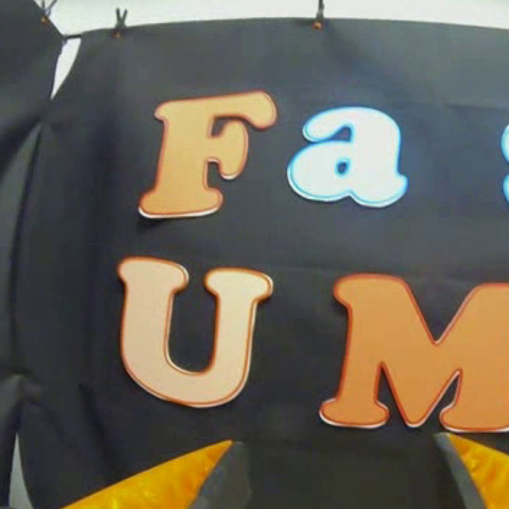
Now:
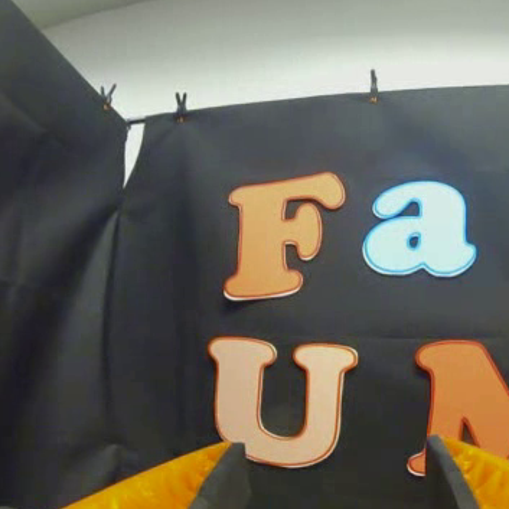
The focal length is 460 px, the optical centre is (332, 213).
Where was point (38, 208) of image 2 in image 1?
out of view
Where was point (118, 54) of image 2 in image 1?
out of view
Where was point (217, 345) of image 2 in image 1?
[127, 266]
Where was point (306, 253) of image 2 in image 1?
[228, 171]
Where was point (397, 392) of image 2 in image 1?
[311, 328]
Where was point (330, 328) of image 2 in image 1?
[247, 252]
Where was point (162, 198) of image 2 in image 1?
[88, 112]
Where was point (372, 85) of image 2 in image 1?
[318, 12]
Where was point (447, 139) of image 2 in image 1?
[388, 69]
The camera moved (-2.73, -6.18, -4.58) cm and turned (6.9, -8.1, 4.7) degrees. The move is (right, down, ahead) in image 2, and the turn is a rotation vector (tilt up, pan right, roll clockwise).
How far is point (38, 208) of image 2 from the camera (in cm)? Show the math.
Match in image 1: out of view, so can't triangulate
Depth: about 84.2 cm
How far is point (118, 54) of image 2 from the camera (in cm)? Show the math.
Match in image 1: out of view, so can't triangulate
Depth: about 260.0 cm
